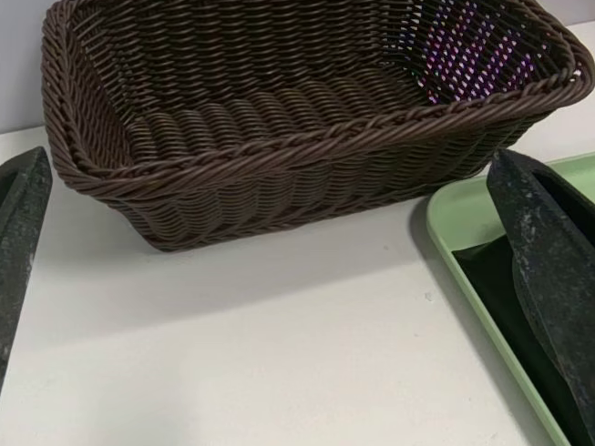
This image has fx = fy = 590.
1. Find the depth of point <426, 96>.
45.5 cm
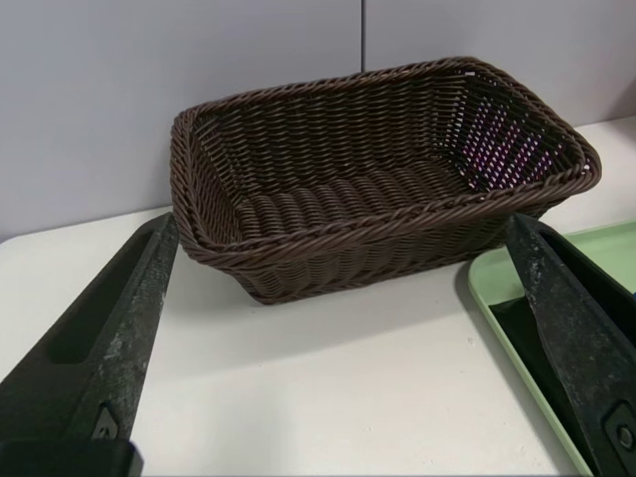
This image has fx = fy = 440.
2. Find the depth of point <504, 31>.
41.7 cm
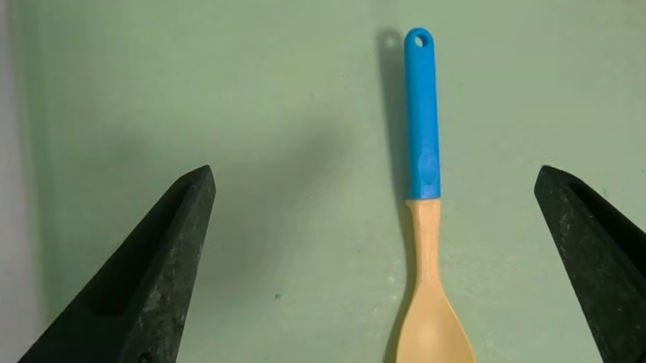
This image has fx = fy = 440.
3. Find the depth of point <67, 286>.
18.0 cm
